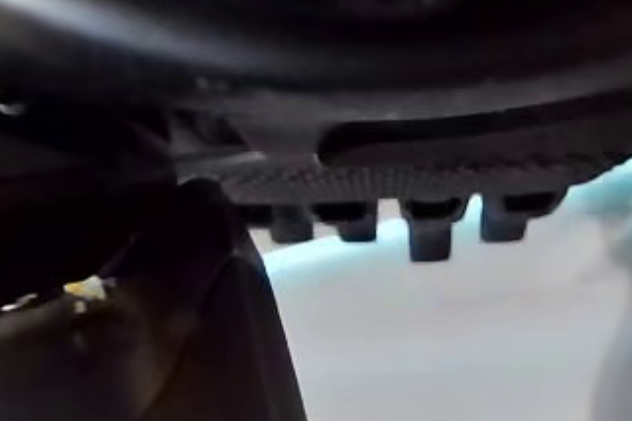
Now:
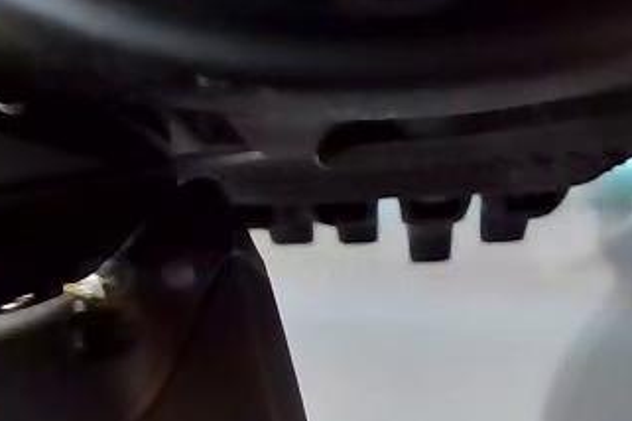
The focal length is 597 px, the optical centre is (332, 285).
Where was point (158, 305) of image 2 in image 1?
on the gripper
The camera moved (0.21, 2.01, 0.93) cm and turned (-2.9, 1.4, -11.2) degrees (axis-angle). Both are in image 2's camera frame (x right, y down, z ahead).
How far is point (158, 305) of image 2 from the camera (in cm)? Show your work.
Match in image 1: it moves with the camera, so can't triangulate
Depth: about 6.2 cm
